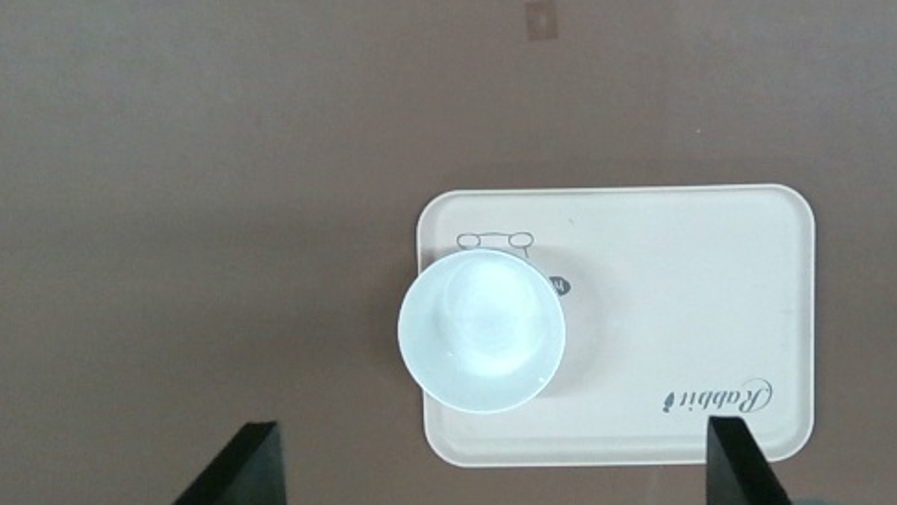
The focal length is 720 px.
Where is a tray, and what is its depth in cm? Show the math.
Position in the image: (682, 282)
Endpoints: (614, 189), (619, 464)
Apparent size = sqrt((619 - 614)**2 + (464 - 189)**2) = 275 px
True size ~ 22.0 cm
Depth = focal length * true size / apparent size = 720 * 22.0 / 275 = 57.6 cm
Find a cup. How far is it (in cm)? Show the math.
Position in the image: (483, 325)
Endpoints: (398, 330), (564, 330)
Apparent size = 564 - 398 = 166 px
True size ~ 11.9 cm
Depth = focal length * true size / apparent size = 720 * 11.9 / 166 = 51.6 cm
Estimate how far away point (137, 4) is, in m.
0.55
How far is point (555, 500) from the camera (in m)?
0.57
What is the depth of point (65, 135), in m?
0.56
